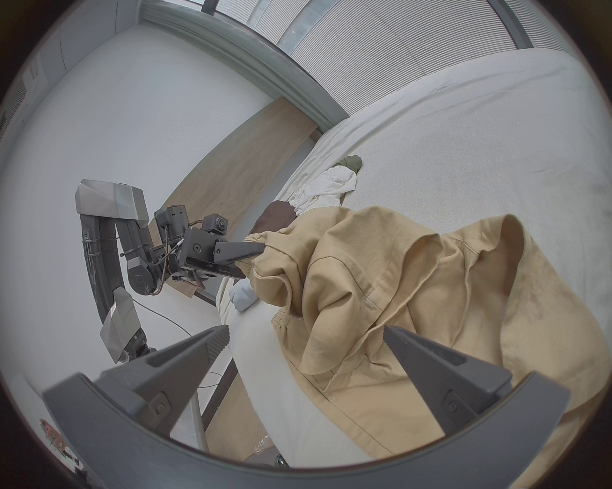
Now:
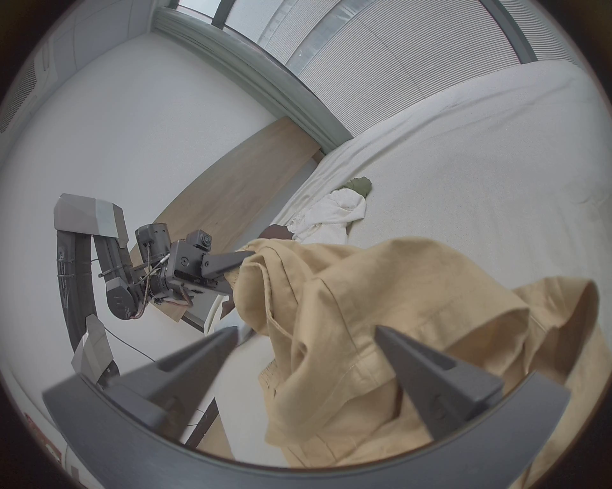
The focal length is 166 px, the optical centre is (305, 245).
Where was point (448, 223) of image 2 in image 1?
[417, 190]
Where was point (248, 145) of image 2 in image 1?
[247, 127]
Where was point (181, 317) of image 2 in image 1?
[193, 294]
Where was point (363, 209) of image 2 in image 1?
[354, 182]
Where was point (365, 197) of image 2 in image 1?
[356, 172]
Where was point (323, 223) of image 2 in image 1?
[320, 194]
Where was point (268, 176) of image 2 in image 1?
[268, 156]
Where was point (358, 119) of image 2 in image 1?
[355, 98]
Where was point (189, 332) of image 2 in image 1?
[202, 305]
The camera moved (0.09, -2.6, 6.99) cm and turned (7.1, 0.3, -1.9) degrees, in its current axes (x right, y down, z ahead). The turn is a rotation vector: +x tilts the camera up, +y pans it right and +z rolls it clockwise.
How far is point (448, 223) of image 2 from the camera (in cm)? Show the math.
Same point in image 1: (417, 190)
Lens distortion: too large to triangulate
Depth ≈ 17.2 cm
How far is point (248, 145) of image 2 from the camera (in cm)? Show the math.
Same point in image 1: (247, 127)
Lens distortion: too large to triangulate
Depth ≈ 92.1 cm
